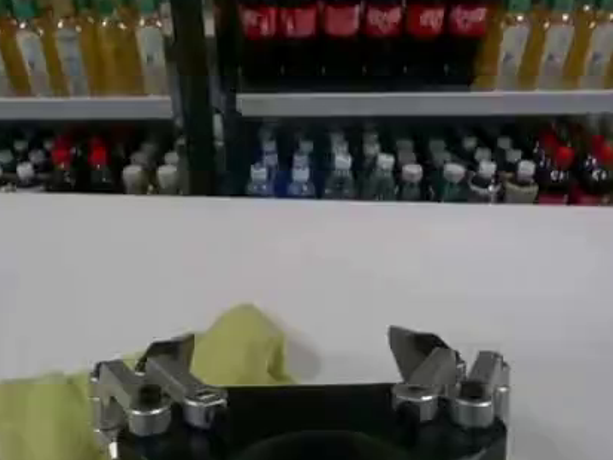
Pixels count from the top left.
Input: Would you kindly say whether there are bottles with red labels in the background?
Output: Yes, there are.
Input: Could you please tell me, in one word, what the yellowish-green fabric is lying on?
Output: Table
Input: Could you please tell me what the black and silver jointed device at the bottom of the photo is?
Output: A robot gripper
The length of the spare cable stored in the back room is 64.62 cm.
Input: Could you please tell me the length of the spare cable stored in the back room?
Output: The spare cable is 64.62 cm long.
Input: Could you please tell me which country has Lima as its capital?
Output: Peru
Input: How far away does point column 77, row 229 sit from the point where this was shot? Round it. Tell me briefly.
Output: Approximately 37 centimetres.
